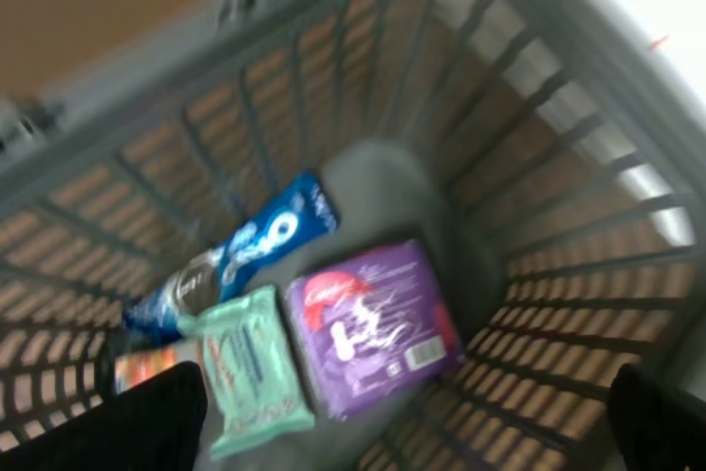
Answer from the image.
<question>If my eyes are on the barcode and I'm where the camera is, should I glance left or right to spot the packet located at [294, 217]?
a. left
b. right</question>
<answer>a.</answer>
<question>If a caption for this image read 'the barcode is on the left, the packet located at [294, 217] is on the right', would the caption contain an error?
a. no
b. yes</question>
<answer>b.</answer>
